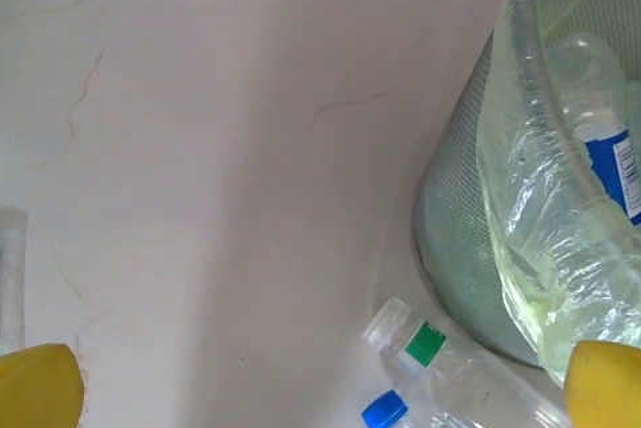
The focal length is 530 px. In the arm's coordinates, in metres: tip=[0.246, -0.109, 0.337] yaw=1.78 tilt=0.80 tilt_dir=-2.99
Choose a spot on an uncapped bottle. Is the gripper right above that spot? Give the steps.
Uncapped bottle: pixel (487, 391)
Going straight down, the gripper lands at: (299, 369)
Gap right in the picture ~ 0.127 m
Gap up in the picture ~ -0.016 m
Picture right, in the arm's axes = (cos(yaw), sin(yaw)) = (cos(1.78), sin(1.78)) = (-0.208, 0.978)
Picture up, in the arm's axes = (-sin(yaw), cos(yaw)) = (-0.978, -0.208)
Move = gap right * picture right + gap up * picture up = 0.127 * (-0.208, 0.978) + (-0.016) * (-0.978, -0.208) = (-0.011, 0.128) m
New position = tip + move = (0.246, -0.109) + (-0.011, 0.128) = (0.235, 0.019) m
Distance to move = sqrt((-0.011)**2 + 0.128**2) = 0.128 m
Lined up (within 0.02 m)? 0.128 >= 0.02, so no
